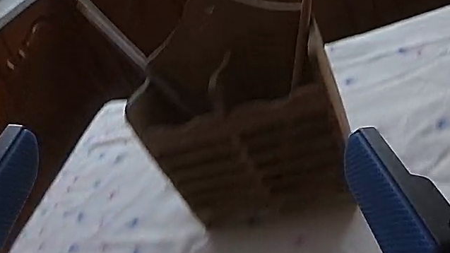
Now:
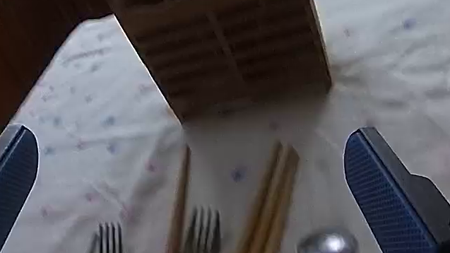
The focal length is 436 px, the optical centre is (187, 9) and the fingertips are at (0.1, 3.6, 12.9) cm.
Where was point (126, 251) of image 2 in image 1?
out of view
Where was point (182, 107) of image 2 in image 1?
[208, 215]
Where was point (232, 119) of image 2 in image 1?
[258, 230]
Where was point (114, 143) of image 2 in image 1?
[139, 248]
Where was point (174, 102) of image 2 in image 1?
[199, 211]
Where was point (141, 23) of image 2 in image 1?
[162, 143]
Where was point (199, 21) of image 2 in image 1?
[222, 142]
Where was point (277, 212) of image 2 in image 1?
out of view
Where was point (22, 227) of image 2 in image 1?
out of view
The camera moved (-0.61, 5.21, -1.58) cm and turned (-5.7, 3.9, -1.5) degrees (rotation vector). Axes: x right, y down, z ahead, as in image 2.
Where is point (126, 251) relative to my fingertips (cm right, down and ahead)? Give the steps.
Match in image 1: out of view, so can't triangulate
Depth by eye ≈ 25.2 cm
Right of the camera ≈ -4.0 cm
Down from the camera ≈ 15.9 cm
Offset = (right, down, depth) - fingertips = (-4.0, 15.9, 25.2) - (0.1, 3.6, 12.9) = (-4.1, 12.3, 12.3) cm
Between the fingers? no
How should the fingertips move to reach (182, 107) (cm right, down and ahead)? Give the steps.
Match in image 1: (208, 215)
Lens distortion: too large to triangulate
Depth by eye ≈ 34.7 cm
Right of the camera = (x - centre x) · depth / focal length = (182 - 187) · 34.7 / 436 = -0.4 cm
Down from the camera = (y - centre y) · depth / focal length = (107 - 9) · 34.7 / 436 = 7.8 cm
Offset = (right, down, depth) - fingertips = (-0.4, 7.8, 34.7) - (0.1, 3.6, 12.9) = (-0.5, 4.2, 21.8) cm
Between the fingers? no
